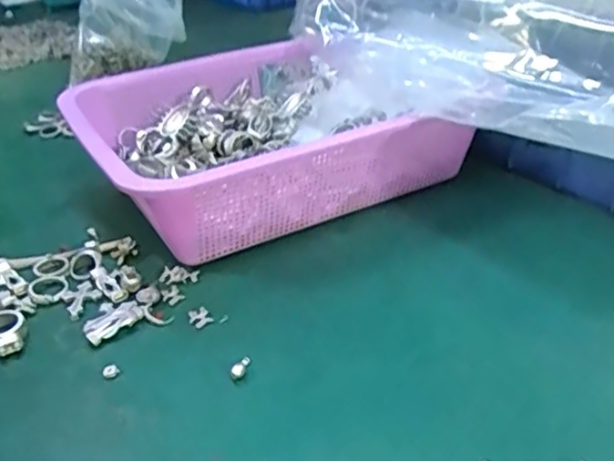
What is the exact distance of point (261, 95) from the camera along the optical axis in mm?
573

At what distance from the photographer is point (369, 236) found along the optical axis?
451 millimetres

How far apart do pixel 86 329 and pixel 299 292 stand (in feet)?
0.425

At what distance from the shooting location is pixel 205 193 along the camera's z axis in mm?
369

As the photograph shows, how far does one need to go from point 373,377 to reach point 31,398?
181 mm

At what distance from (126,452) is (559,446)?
0.669 ft

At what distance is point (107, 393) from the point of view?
333mm

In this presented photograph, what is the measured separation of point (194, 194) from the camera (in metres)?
0.365

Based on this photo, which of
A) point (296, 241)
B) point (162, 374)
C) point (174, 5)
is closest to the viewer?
point (162, 374)

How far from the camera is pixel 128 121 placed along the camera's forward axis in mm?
528

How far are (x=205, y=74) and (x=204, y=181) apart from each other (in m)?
0.210

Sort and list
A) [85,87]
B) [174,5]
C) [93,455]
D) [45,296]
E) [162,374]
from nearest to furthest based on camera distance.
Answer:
[93,455], [162,374], [45,296], [85,87], [174,5]

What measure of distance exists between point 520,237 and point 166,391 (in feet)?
0.889

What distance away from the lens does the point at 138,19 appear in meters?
0.774

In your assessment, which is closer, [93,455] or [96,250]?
[93,455]

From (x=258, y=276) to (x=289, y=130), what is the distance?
0.495 feet

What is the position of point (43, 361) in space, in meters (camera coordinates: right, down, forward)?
(-0.149, 0.074, 0.357)

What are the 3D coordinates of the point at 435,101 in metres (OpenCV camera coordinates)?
(0.091, -0.091, 0.447)

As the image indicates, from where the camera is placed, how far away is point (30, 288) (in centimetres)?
40.7

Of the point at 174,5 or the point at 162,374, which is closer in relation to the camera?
the point at 162,374

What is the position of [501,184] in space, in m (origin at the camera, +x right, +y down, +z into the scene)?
(0.157, -0.037, 0.511)

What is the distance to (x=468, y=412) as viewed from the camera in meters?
0.311

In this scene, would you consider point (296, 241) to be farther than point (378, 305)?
Yes
